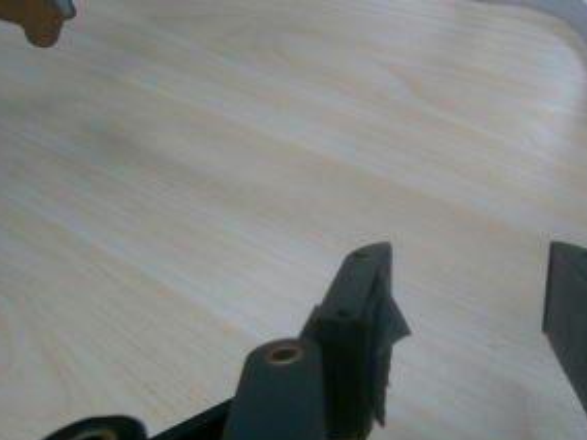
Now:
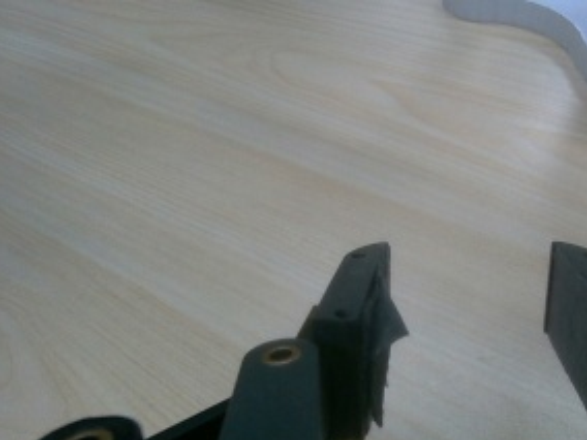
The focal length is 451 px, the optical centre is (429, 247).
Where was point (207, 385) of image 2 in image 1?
[211, 371]
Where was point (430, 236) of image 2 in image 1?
[439, 220]
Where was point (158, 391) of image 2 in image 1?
[160, 377]
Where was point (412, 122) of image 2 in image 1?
[419, 105]
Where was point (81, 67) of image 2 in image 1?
[80, 47]
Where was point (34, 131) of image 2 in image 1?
[32, 112]
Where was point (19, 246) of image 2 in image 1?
[18, 230]
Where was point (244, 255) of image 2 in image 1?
[248, 239]
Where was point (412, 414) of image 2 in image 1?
[421, 402]
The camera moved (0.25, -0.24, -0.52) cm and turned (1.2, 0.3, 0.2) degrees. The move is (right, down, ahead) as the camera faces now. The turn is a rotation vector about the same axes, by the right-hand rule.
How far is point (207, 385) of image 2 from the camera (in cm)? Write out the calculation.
In image 1: (211, 371)
Lens distortion: small
Corrected for the turn = (211, 371) rotated by (-1.2, -0.3, -0.2) degrees = (207, 382)
Parallax in y = 382 − 385 = -3 px, too small to triangulate
Estimated depth ≈ 15.4 cm
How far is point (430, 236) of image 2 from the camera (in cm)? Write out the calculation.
In image 1: (439, 220)
Lens distortion: small
Corrected for the turn = (439, 220) rotated by (-1.2, -0.3, -0.2) degrees = (437, 229)
Parallax in x = 437 − 430 = 7 px, too small to triangulate
Estimated depth ≈ 18.5 cm
